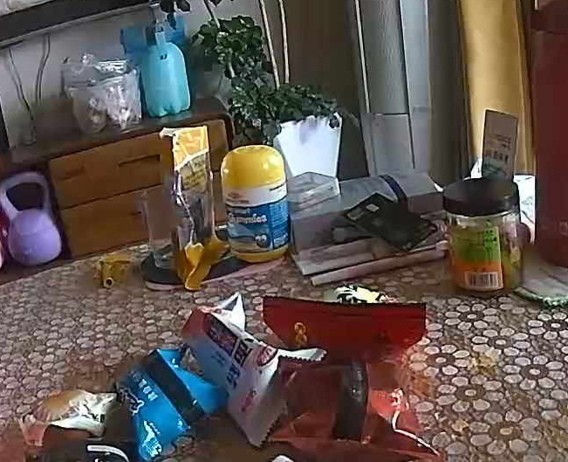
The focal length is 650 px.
What depth would a depth sensor at the camera report for point (348, 323)? Give it in metres. Roughly is fine. Reply in plain English.
Somewhere near 0.4 m.
Can you measure point (36, 80) to point (348, 323)? Give it in metres. Roughly is fine. Reply in plain English.
It comes to 1.8 m.
how far is point (480, 107) from point (438, 447) in real life
Give it in metres. Roughly is fine. Reply in plain English.
1.4 m
how far away is point (459, 124) from point (558, 62)
Give it in metres. Roughly is fine. Reply in plain English.
Estimated: 1.2 m.
Of point (438, 447) and point (446, 72), which lies nearer to the camera? Reply in plain English.
Pretty sure it's point (438, 447).
In terms of distance from the camera, by what margin does point (36, 80) exceed point (558, 62)? Give it in metres. Roughly is fine. Reply in plain English.
Around 1.4 m deeper.
Where along the depth axis is point (480, 107), counting from the camera? Give it in metres. Roughly is fine. Reply in plain English.
The camera is 1.6 m from point (480, 107).
Find the depth of point (459, 124). Give it in metres. Roughly is fine. Reply in plain English.
That's 1.7 m.
